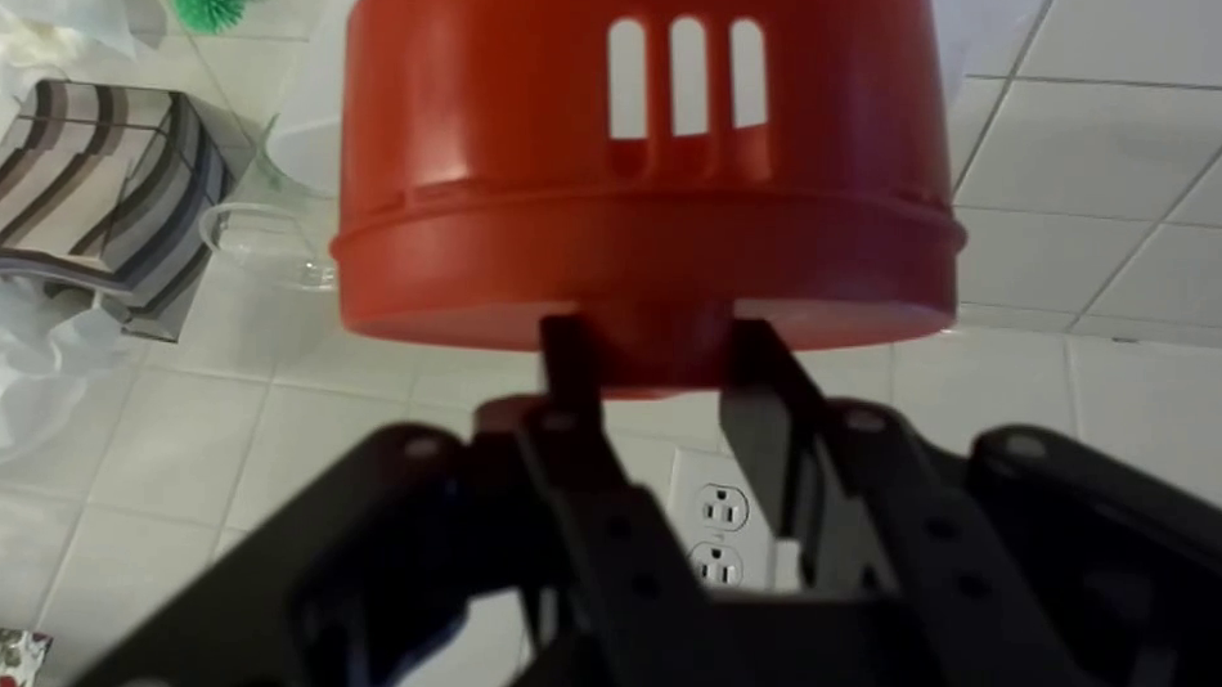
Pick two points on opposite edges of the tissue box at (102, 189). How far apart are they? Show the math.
Real size ≈ 13.5 cm
Edge pixels: (64, 283), (143, 89)
Size in the image = √((143 − 64)² + (283 − 89)²) = 209 px
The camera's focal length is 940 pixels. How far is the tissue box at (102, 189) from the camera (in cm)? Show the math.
Depth = focal length × real size / size in the image = 940 × 13.5 / 209 = 60.7 cm
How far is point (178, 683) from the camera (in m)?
0.082
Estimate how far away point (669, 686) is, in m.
0.073
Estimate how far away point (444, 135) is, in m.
0.147
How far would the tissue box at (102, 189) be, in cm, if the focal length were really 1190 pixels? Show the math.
Depth = focal length × real size / size in the image = 1190 × 13.5 / 209 = 76.9 cm
